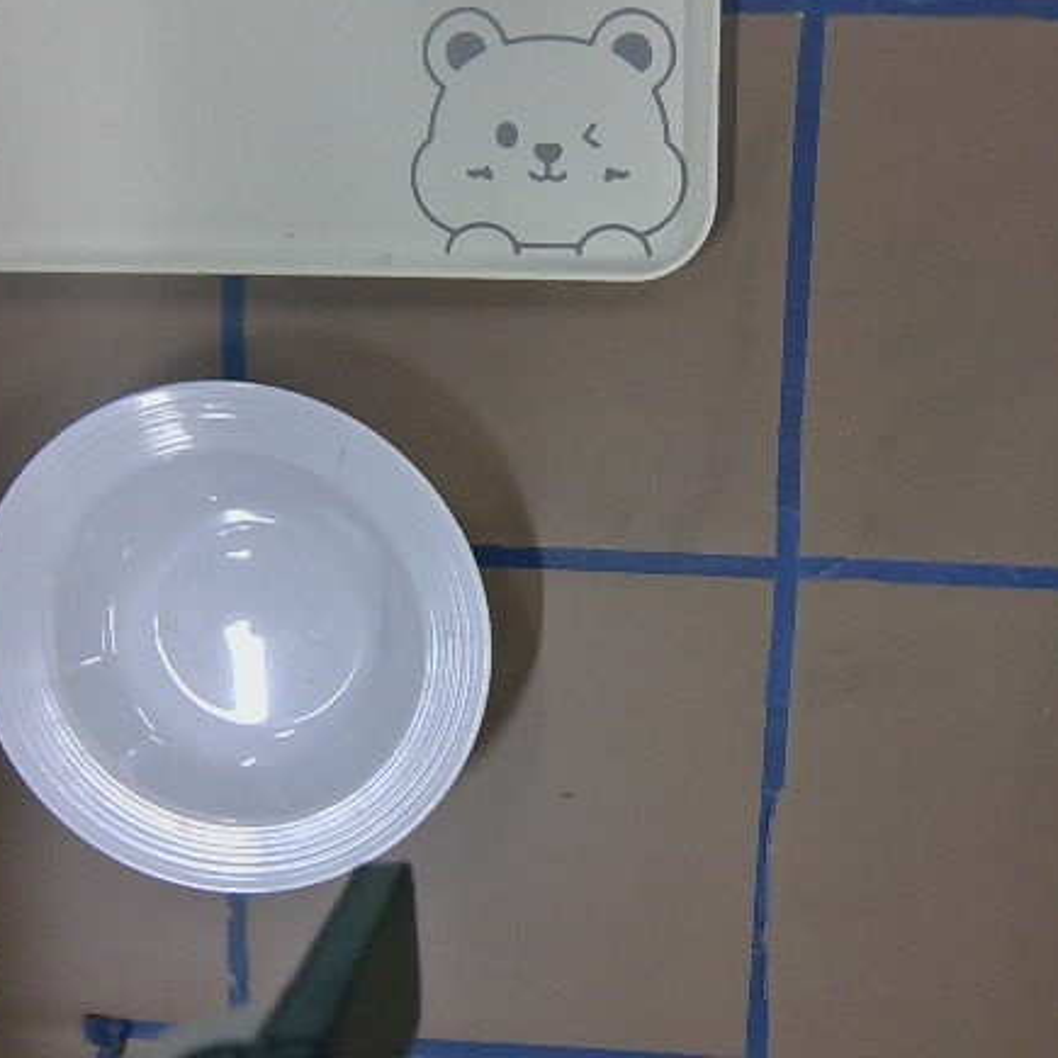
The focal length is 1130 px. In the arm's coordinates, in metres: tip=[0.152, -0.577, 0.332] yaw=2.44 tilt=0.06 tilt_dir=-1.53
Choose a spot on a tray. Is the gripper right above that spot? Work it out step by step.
Tray: pixel (178, 64)
Going straight down, the gripper lands at: (728, 550)
Gap right in the picture ≈ -0.226 m
Gap up in the picture ≈ 0.213 m
Picture right, in the arm's axes = (cos(yaw), sin(yaw)) = (cos(2.44), sin(2.44)) = (-0.764, 0.645)
Picture up, in the arm's axes = (-sin(yaw), cos(yaw)) = (-0.645, -0.764)
Move = gap right × picture right + gap up × picture up = -0.226 × (-0.764, 0.645) + 0.213 × (-0.645, -0.764) = (0.035, -0.309) m
Target = tip + move = (0.152, -0.577) + (0.035, -0.309) = (0.187, -0.886) m
Length of the move = √(0.035² + (-0.309)²) = 0.311 m
Lined up (within 0.02 m)? 0.311 ≥ 0.02, so no
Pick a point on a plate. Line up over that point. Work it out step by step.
Plate: pixel (227, 633)
Going straight down, the gripper lands at: (728, 550)
Gap right in the picture ≈ -0.226 m
Gap up in the picture ≈ -0.032 m
Picture right, in the arm's axes = (cos(yaw), sin(yaw)) = (cos(2.44), sin(2.44)) = (-0.764, 0.645)
Picture up, in the arm's axes = (-sin(yaw), cos(yaw)) = (-0.645, -0.764)
Move = gap right × picture right + gap up × picture up = -0.226 × (-0.764, 0.645) + (-0.032) × (-0.645, -0.764) = (0.193, -0.121) m
Target = tip + move = (0.152, -0.577) + (0.193, -0.121) = (0.345, -0.698) m
Length of the move = √(0.193² + (-0.121)²) = 0.228 m
Lined up to begin with (within 0.02 m)? 0.228 ≥ 0.02, so no
